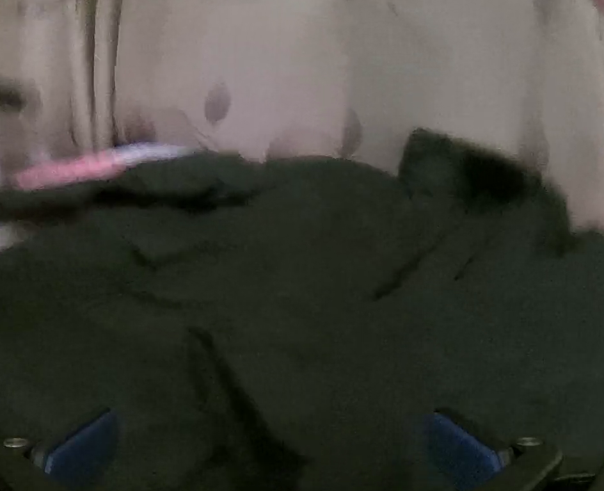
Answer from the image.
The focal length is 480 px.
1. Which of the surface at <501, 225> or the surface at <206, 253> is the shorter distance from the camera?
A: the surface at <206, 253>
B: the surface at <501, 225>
A
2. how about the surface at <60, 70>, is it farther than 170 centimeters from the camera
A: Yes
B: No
B
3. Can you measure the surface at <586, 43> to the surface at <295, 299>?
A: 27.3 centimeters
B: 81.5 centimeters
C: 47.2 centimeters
C
